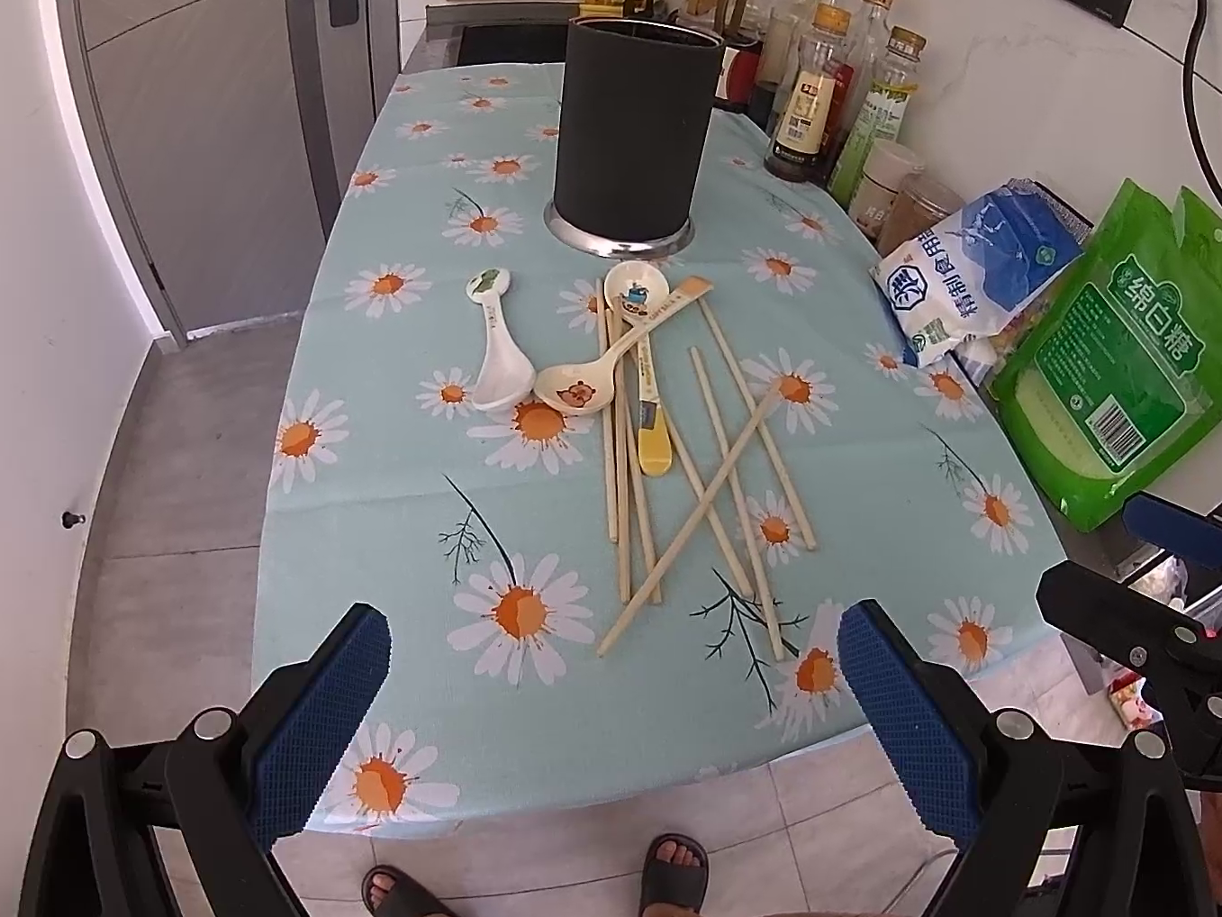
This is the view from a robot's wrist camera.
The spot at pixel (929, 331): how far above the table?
0.021 m
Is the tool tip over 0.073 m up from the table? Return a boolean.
true
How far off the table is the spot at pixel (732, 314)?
0.000 m
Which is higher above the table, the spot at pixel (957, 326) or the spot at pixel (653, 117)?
the spot at pixel (653, 117)
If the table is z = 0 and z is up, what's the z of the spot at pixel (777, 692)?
0.000 m
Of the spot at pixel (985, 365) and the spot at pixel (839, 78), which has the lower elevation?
the spot at pixel (985, 365)
